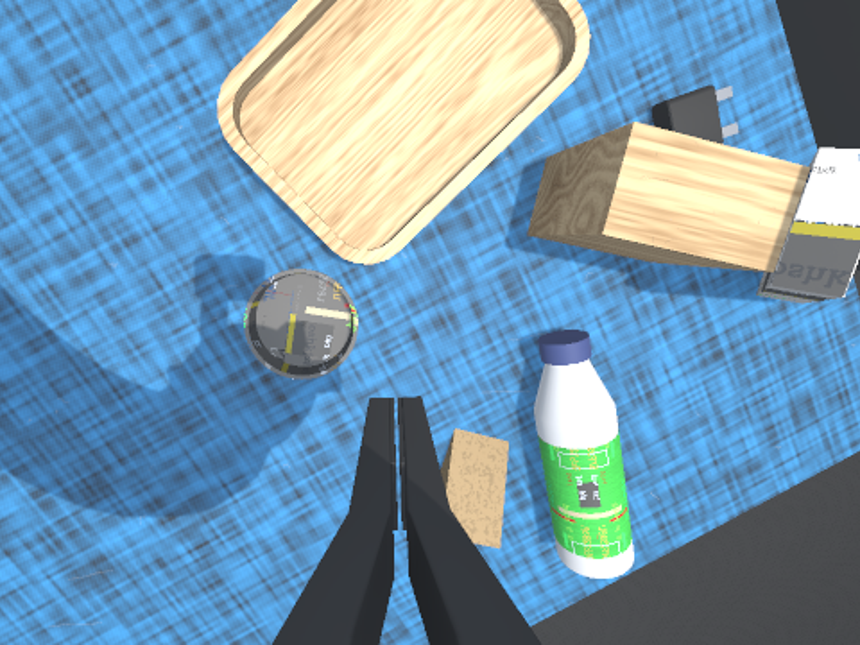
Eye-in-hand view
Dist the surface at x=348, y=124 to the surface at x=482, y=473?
9.4 in.
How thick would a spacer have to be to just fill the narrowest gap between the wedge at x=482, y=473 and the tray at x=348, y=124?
5.0 in.
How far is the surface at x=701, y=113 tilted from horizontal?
0 deg.
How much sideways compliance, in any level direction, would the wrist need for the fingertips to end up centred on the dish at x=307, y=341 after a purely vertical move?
1.6 in.
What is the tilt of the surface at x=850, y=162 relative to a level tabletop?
44 deg.
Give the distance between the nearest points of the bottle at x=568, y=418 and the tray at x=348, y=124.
4.0 in.
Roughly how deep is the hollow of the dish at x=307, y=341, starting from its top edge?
0.6 in.
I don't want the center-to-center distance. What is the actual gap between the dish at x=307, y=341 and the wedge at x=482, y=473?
3.7 in.
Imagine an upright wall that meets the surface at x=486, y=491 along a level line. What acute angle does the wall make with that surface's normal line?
33 deg.
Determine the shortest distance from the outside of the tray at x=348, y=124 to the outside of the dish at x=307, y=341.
0.5 in.
